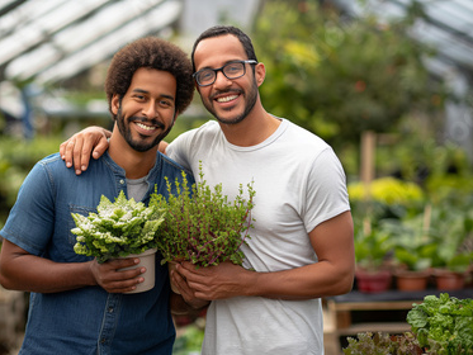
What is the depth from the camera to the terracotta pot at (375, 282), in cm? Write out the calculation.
Edge pixels: (355, 278), (391, 280)
Real size across the line of sight ≈ 25.2 cm
Apparent size = √((391 − 355)² + (280 − 278)²) = 36 px
Focal length ≈ 570 px
Distance = focal length × real size ÷ apparent size = 570 × 25.2 ÷ 36 = 399.0 cm
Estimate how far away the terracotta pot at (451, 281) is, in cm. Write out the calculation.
Edge pixels: (434, 279), (465, 279)
Real size across the line of sight ≈ 21.2 cm
Apparent size = 465 − 434 = 31 px
Distance = focal length × real size ÷ apparent size = 570 × 21.2 ÷ 31 = 389.8 cm
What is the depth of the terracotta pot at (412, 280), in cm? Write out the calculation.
Edge pixels: (394, 275), (429, 275)
Real size across the line of sight ≈ 24.2 cm
Apparent size = 429 − 394 = 35 px
Distance = focal length × real size ÷ apparent size = 570 × 24.2 ÷ 35 = 394.1 cm
